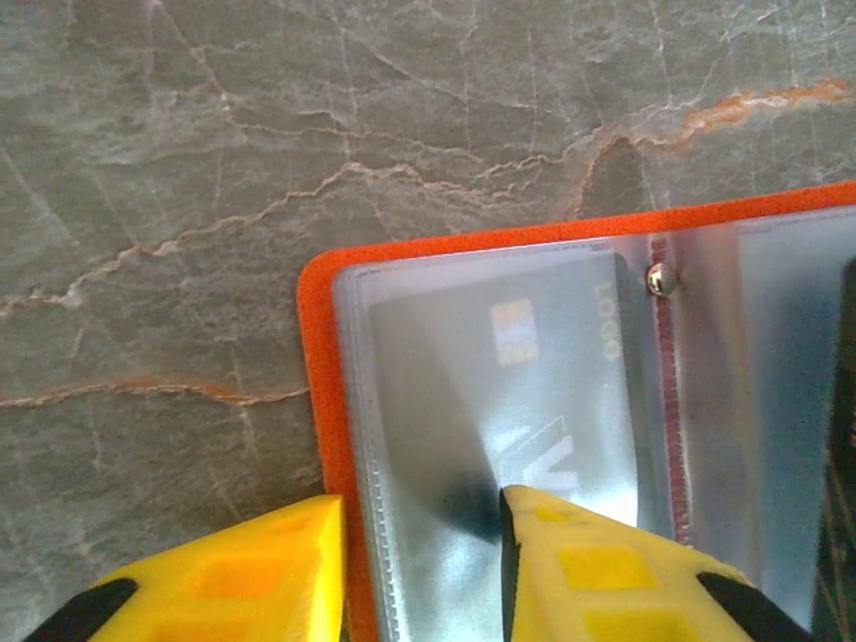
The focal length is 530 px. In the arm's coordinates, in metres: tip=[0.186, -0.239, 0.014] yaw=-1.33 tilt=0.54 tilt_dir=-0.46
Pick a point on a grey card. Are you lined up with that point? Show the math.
Grey card: at (535, 363)
Going straight down, the gripper lands at: (428, 517)
Gap right in the image ≈ 0.022 m
Gap up in the image ≈ 0.027 m
Image right, in the arm's axes = (cos(yaw), sin(yaw)) = (cos(-1.33), sin(-1.33)) = (0.238, -0.971)
Image up, in the arm's axes = (-sin(yaw), cos(yaw)) = (0.971, 0.238)
Move = gap right × image right + gap up × image up = 0.022 × (0.238, -0.971) + 0.027 × (0.971, 0.238) = (0.031, -0.015) m
Goal = tip + move = (0.186, -0.239) + (0.031, -0.015) = (0.217, -0.254) m
Length of the move = √(0.031² + (-0.015)²) = 0.034 m
Lined up (within 0.02 m)? 0.034 ≥ 0.02, so no
